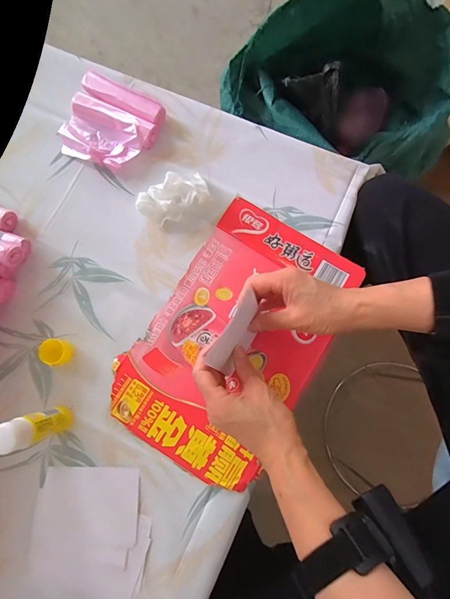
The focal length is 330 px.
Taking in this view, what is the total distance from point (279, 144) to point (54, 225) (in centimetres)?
32.2

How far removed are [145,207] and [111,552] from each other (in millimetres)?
404

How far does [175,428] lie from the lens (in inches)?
15.66

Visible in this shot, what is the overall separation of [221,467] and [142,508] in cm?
10.3

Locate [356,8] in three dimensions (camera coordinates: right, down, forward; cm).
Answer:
(18.1, -39.9, 45.8)

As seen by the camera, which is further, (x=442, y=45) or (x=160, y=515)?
(x=442, y=45)

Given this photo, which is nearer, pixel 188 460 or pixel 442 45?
pixel 188 460

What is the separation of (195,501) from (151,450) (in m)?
0.08

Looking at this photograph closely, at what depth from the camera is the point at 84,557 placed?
371mm

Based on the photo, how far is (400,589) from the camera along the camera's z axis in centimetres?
23.8

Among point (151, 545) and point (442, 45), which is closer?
point (151, 545)

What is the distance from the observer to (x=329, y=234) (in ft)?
1.45

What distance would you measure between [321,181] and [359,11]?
24.5 cm

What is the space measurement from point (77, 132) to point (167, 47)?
2.560ft

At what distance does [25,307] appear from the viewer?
425mm

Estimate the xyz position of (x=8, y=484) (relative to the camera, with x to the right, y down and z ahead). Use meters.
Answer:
(-0.251, 0.214, 0.388)

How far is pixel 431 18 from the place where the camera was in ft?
1.51

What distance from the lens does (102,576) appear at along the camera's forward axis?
36.8 centimetres

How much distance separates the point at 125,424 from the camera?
1.301 feet

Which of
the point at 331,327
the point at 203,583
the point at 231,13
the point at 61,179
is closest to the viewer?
the point at 331,327

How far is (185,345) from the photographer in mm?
416

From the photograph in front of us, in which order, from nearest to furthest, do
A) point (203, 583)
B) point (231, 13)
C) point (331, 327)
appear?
point (331, 327) → point (203, 583) → point (231, 13)

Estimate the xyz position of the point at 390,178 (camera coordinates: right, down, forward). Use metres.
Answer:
(0.212, -0.155, 0.429)
